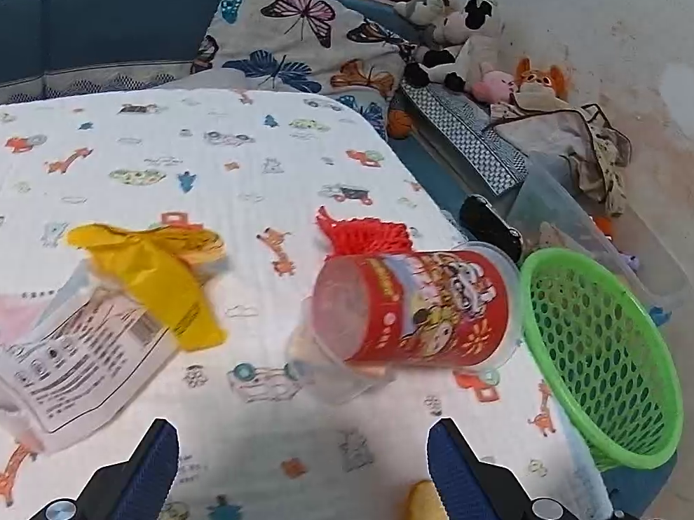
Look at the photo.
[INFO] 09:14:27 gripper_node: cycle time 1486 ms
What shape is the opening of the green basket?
The green basket has an oval-looking, rounded opening.

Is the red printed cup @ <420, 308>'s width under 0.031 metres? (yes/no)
No

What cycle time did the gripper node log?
The gripper node logged a cycle time of 1486 ms.

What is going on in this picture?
A gripper's two dark fingers reach over a white cloth printed with cars and giraffes, where a red printed cup, a yellow wrapper and a crumpled plastic packet lie near a green basket, with stuffed toys and a butterfly-patterned cushion behind.

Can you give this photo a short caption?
Cup, wrappers and basket on patterned bedding

